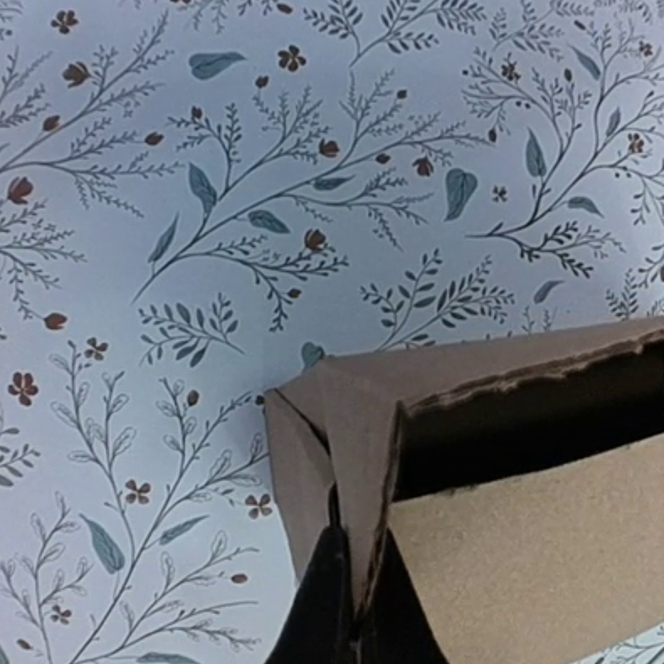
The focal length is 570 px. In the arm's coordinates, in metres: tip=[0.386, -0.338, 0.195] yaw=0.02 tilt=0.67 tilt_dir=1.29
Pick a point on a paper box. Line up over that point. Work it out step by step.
Paper box: at (574, 484)
Where the gripper would land: (270, 439)
Offset right in the picture ≈ 0.051 m
Offset up in the picture ≈ 0.007 m (measured parallel to the ground, though from here the point appears below the landing spot)
Picture right, in the arm's axes = (cos(yaw), sin(yaw)) = (cos(0.02), sin(0.02)) = (1.000, 0.020)
Picture up, in the arm's axes = (-sin(yaw), cos(yaw)) = (-0.020, 1.000)
Move = offset right × picture right + offset up × picture up = 0.051 × (1.000, 0.020) + 0.007 × (-0.020, 1.000) = (0.051, 0.008) m
New position = tip + move = (0.386, -0.338) + (0.051, 0.008) = (0.437, -0.330) m
Length of the move = √(0.051² + 0.008²) = 0.052 m
Lined up already (within 0.02 m)? 0.052 ≥ 0.02, so no
